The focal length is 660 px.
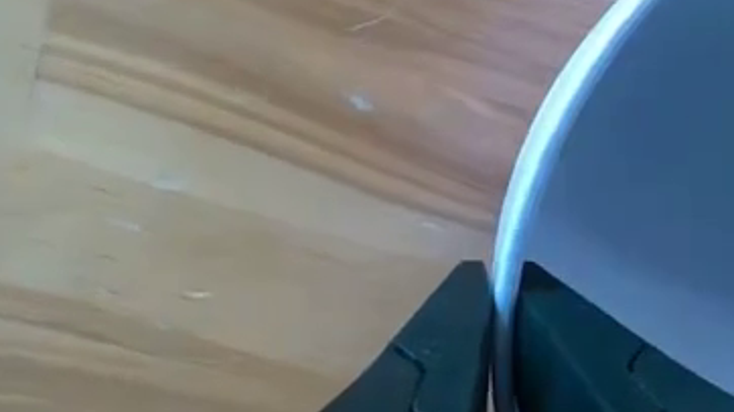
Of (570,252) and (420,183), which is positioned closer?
(570,252)

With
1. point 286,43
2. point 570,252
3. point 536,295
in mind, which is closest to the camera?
point 536,295

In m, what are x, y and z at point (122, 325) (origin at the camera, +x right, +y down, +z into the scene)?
(-0.061, 0.030, 0.174)

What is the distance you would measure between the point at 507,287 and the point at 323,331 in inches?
3.44

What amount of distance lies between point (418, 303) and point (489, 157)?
42 mm

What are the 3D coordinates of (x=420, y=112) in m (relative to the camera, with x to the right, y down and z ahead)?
(0.013, -0.023, 0.158)

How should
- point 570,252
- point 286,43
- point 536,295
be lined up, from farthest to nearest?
point 286,43, point 570,252, point 536,295

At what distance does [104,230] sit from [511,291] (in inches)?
4.44

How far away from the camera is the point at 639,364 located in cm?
6.8

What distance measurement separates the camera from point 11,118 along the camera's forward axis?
0.532 feet

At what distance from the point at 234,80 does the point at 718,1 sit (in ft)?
0.345

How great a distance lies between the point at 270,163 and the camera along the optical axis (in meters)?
0.162

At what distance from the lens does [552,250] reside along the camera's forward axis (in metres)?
0.114

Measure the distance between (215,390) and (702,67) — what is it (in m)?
0.139

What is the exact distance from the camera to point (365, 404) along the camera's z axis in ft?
0.206

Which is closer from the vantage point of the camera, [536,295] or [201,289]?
[536,295]

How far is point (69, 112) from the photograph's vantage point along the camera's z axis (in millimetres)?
161

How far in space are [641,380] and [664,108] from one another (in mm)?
64

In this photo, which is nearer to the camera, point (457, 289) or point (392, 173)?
point (457, 289)

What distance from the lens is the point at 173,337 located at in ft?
0.572

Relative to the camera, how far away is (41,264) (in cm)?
17.1

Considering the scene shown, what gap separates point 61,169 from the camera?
0.165 metres

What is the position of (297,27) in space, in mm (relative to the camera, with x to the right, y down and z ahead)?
(-16, -42, 154)
